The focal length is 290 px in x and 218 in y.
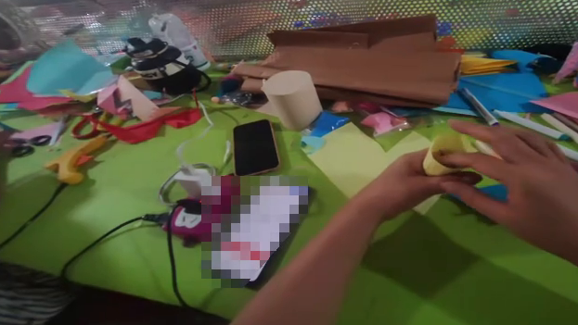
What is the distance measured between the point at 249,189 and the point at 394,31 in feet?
1.60

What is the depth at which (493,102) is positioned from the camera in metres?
0.46

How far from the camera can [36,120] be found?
0.80 meters

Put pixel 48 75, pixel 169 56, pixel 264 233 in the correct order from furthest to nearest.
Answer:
pixel 48 75 → pixel 169 56 → pixel 264 233

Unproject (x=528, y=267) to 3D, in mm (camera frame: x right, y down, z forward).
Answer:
(244, 139, 325)

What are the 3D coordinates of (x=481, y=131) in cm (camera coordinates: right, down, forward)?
(18.0, -3.5, 25.8)

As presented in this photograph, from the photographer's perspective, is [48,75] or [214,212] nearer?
[214,212]

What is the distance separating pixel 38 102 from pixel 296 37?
0.67 meters

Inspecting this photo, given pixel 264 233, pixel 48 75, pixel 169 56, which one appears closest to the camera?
pixel 264 233

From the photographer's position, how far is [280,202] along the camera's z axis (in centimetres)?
45.1

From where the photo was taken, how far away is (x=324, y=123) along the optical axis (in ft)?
1.66

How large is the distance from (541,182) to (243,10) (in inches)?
46.10

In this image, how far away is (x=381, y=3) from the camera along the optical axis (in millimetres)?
790

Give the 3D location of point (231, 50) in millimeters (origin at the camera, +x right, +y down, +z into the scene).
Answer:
(-168, -413, 782)

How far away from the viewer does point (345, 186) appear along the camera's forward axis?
1.415 ft

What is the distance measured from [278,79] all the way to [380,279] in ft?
1.20

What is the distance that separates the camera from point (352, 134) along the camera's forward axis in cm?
48.2

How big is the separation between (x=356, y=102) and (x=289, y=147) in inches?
6.23

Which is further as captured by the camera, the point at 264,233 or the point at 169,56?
the point at 169,56

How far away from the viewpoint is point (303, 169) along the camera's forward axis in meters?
0.46

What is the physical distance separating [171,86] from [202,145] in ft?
0.97

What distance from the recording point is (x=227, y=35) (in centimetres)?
85.8

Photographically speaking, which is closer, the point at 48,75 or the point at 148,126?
the point at 148,126
